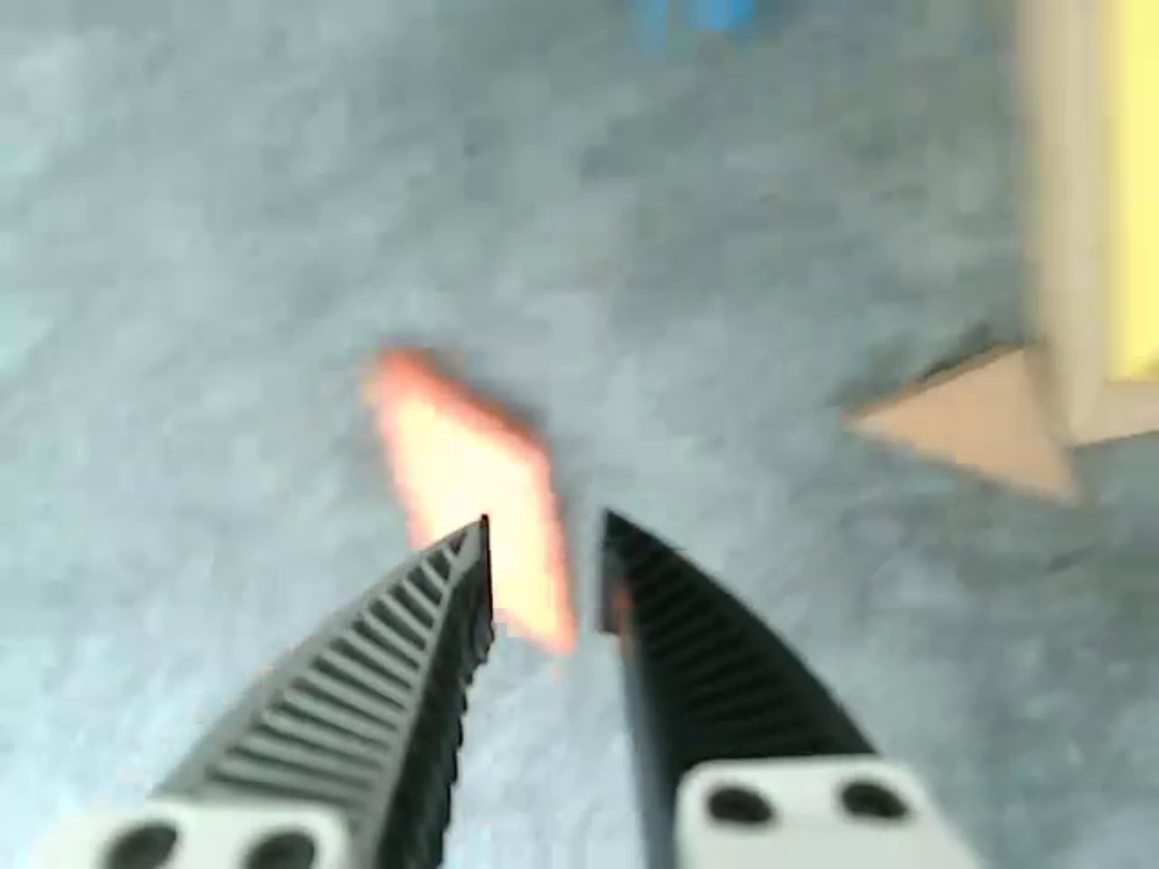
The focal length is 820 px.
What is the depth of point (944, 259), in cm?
14.5
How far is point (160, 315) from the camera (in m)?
0.144
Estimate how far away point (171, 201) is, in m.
0.137
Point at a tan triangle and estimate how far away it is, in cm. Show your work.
Location: (980, 417)
Opposite edges: (960, 466), (1001, 352)
Size in pixels = √((1001 - 960)² + (466 - 352)²) = 121 px
Physical size ≈ 2.3 cm
Distance from the camera = focal length × physical size / size in pixels = 820 × 2.3 / 121 = 15.6 cm
